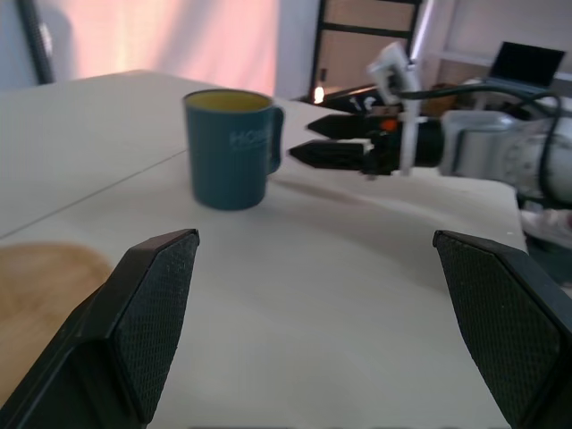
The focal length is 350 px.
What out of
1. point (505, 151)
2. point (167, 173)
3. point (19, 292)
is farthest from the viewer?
point (167, 173)

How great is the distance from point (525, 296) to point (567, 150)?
27.5 cm

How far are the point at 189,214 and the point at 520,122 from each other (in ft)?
0.98

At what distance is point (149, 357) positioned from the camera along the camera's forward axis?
0.226 ft

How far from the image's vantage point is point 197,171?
321mm

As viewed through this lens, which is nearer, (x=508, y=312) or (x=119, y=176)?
(x=508, y=312)

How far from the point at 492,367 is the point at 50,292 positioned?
0.787 ft

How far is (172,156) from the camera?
425 mm

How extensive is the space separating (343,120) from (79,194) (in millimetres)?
274

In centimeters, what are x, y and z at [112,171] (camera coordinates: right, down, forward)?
(-19.0, -4.9, 38.4)

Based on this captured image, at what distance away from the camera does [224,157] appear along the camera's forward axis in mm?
301

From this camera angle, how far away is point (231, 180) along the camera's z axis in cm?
31.3

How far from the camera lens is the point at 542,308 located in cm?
6.1

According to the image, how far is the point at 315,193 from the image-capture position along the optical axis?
1.202 ft

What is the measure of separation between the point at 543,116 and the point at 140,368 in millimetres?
356

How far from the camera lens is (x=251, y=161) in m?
0.31

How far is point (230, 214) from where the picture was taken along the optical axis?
0.33 metres

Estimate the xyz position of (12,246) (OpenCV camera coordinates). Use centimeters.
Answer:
(-19.6, 2.2, 25.0)

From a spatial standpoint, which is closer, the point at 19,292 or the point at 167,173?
the point at 19,292

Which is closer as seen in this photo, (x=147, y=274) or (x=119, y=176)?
(x=147, y=274)

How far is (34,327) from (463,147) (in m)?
0.34

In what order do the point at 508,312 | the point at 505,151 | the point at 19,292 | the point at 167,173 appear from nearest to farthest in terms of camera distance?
the point at 508,312
the point at 19,292
the point at 505,151
the point at 167,173

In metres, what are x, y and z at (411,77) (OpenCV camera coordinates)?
(0.106, -0.117, 0.296)
